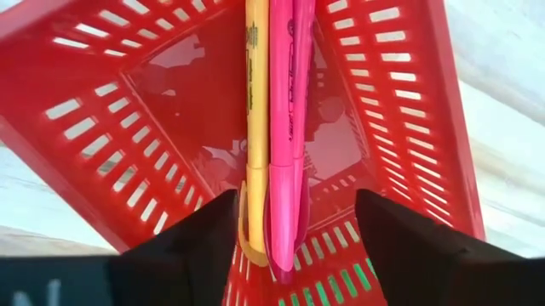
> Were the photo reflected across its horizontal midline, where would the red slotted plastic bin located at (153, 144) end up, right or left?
left
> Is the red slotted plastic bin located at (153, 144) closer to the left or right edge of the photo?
left
